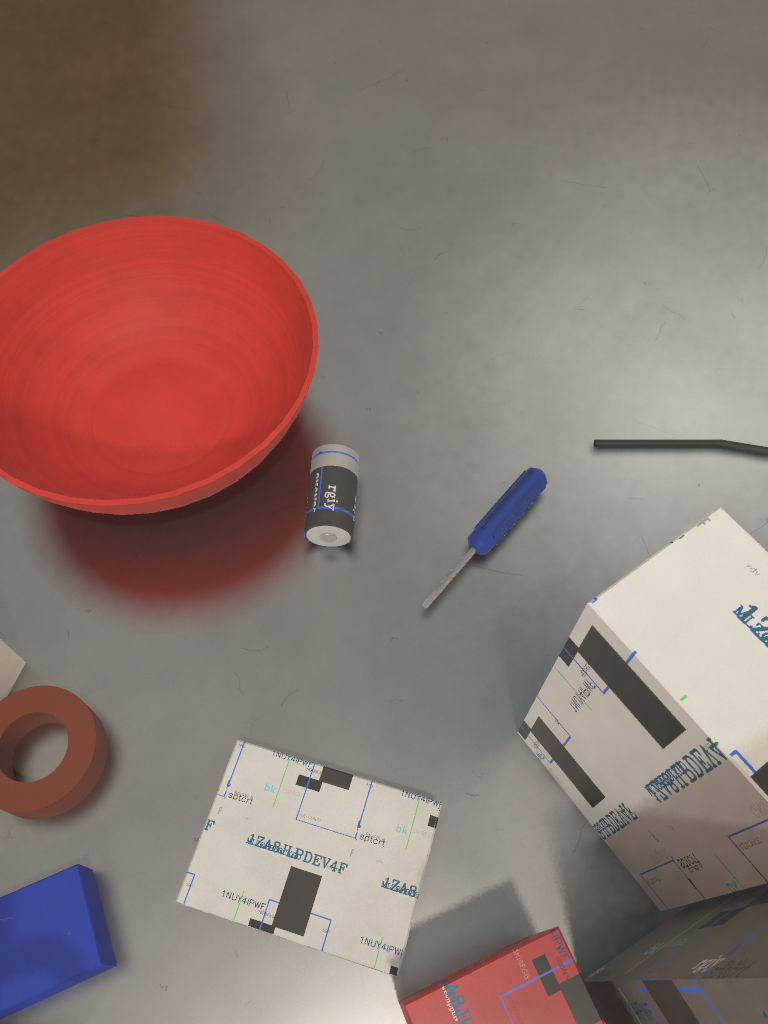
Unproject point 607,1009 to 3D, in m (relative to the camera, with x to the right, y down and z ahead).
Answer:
(0.089, 0.197, 0.338)

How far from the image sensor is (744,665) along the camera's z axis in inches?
10.29

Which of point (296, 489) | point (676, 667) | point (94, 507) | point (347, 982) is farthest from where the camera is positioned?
point (296, 489)

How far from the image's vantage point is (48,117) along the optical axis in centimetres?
63.2

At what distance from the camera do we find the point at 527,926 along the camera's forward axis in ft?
1.217

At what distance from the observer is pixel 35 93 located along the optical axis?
2.118ft

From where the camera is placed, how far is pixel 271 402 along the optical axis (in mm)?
484

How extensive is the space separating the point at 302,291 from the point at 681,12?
1.554 feet

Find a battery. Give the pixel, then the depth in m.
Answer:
(332, 496), 0.445 m

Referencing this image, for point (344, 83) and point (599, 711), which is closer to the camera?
point (599, 711)

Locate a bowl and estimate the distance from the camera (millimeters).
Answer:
[148,363], 515 millimeters

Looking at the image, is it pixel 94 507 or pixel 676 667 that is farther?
pixel 94 507

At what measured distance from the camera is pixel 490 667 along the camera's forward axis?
42.8 cm

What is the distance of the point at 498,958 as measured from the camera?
0.961 ft

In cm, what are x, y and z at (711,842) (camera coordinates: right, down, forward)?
(11.1, 11.2, 29.0)

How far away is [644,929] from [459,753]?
4.25 inches

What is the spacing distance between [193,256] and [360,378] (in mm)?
121

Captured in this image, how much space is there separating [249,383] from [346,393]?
5.8 centimetres

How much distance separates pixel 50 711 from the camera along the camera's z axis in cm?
39.7
